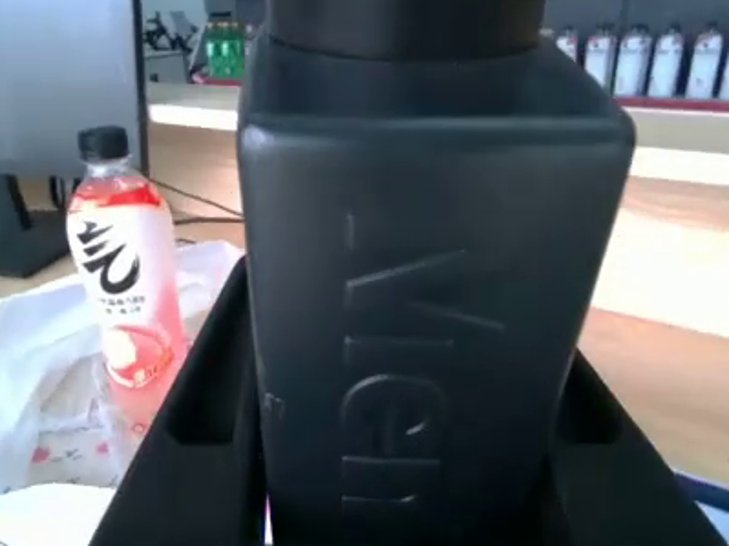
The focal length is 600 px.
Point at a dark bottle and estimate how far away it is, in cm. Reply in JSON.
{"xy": [435, 141], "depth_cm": 5.2}
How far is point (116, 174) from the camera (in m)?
0.383
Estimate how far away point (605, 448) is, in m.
0.080
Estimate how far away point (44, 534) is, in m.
0.319
